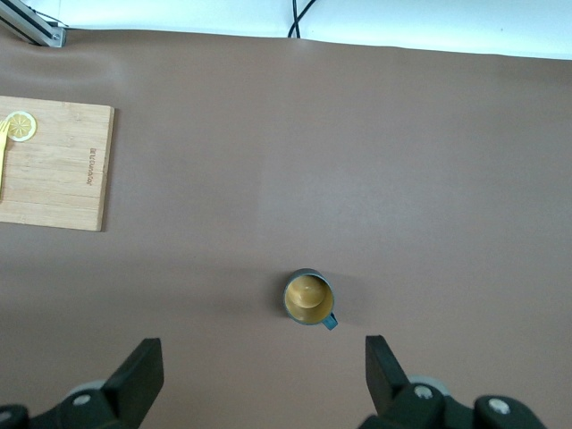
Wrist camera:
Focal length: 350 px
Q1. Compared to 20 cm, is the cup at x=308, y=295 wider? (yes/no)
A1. no

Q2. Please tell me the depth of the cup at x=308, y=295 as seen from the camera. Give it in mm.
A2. 641 mm

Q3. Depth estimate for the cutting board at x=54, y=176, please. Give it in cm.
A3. 64.7 cm

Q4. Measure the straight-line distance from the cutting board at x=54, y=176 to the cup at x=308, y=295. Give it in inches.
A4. 20.7 in

